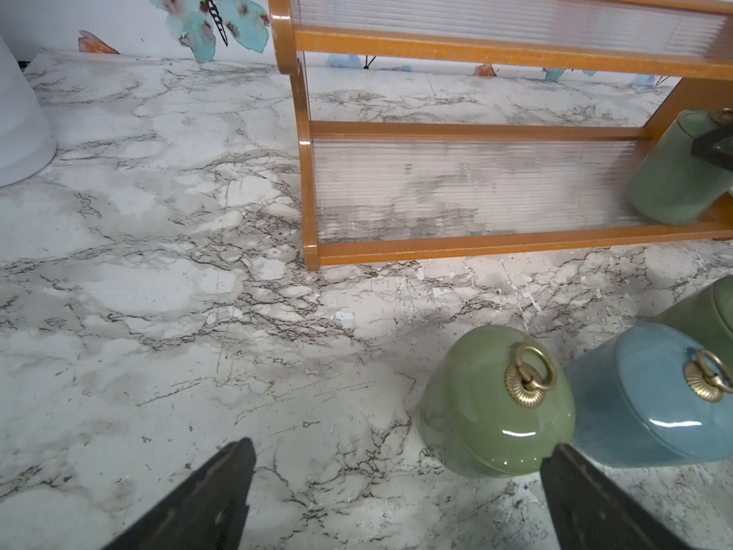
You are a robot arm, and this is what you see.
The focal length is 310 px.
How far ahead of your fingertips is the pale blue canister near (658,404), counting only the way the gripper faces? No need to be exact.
~6 cm
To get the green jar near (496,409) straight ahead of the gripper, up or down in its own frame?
down
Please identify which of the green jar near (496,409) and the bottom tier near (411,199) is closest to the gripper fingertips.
the green jar
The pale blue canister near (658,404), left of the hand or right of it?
right
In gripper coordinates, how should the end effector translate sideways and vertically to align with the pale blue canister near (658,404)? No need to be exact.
right 15 cm / down 5 cm
